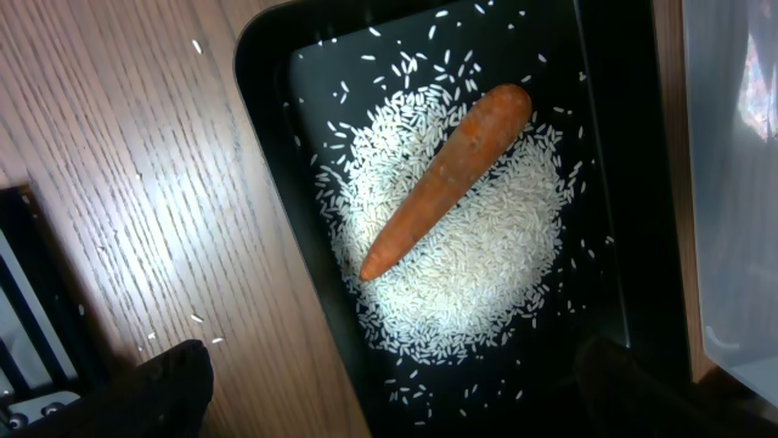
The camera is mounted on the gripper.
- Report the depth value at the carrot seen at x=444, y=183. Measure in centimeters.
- 20 cm
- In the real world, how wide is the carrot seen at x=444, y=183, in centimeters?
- 2 cm
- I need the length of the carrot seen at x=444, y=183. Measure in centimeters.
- 13 cm
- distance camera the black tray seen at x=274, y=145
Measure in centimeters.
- 19 cm
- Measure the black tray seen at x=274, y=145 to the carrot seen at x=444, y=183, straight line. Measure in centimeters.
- 9 cm
